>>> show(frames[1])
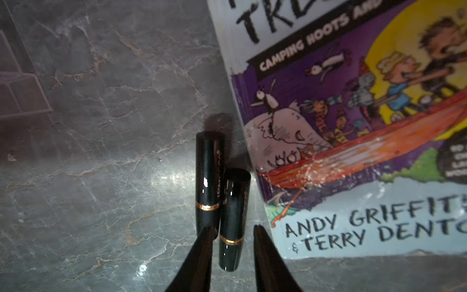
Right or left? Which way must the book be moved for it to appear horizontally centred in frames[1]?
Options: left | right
left
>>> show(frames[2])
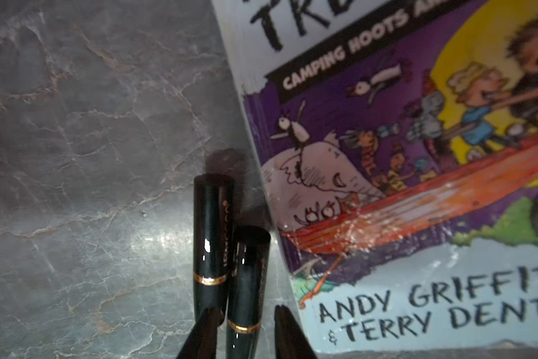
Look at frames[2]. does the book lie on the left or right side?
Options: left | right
right
